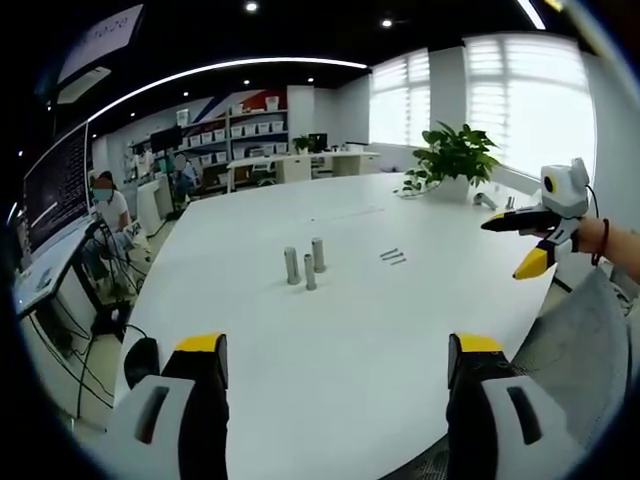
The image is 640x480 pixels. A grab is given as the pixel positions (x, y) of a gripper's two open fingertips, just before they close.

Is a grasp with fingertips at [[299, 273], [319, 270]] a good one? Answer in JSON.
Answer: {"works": true}

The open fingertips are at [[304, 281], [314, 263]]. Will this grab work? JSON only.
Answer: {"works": true}

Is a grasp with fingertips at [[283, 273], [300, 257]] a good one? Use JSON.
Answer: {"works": true}

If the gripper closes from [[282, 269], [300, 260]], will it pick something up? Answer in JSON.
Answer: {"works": true}

